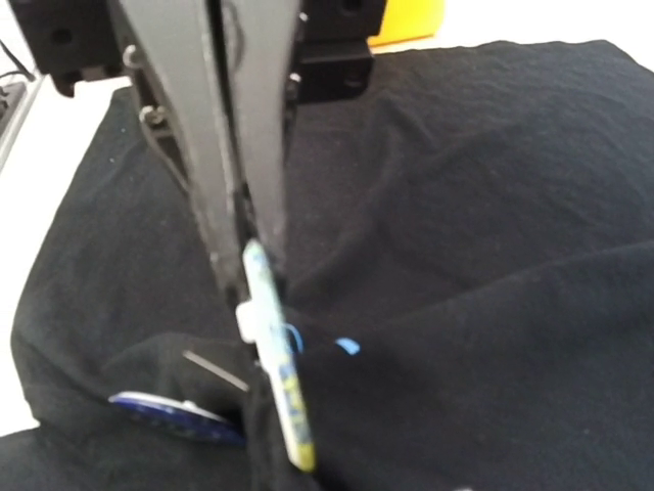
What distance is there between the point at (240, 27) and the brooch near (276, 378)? ~67 millimetres
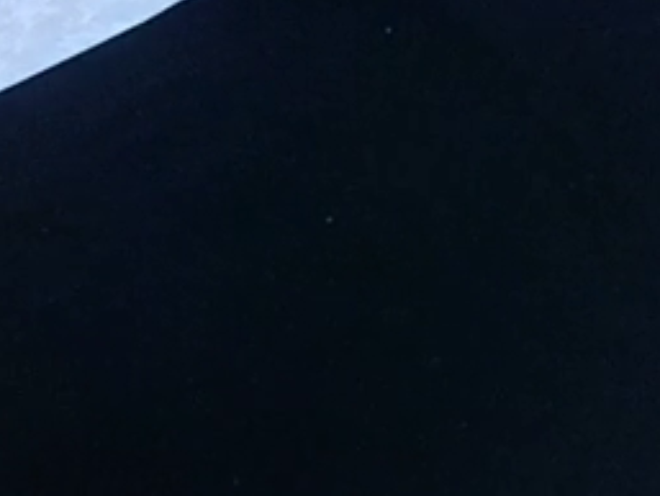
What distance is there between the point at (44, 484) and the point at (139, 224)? ~114 millimetres
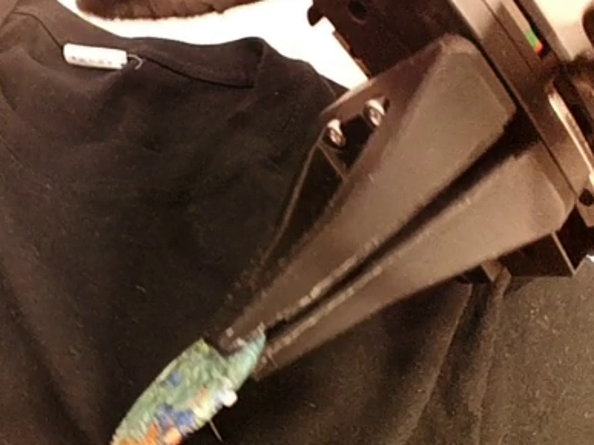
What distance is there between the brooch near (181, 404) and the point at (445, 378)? ~115 millimetres
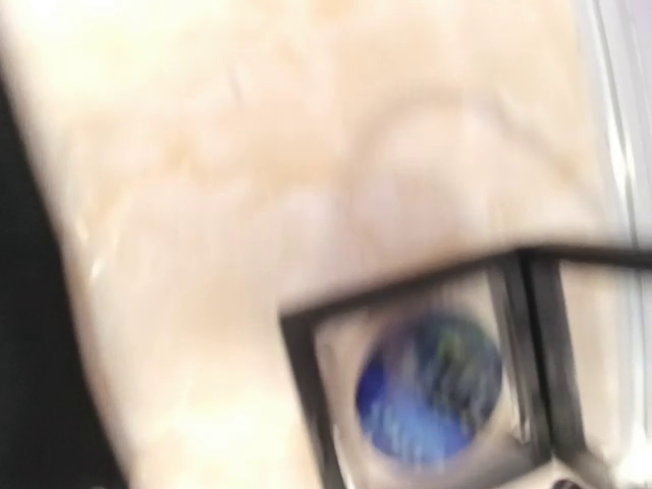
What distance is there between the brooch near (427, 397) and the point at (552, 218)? ~72 millimetres
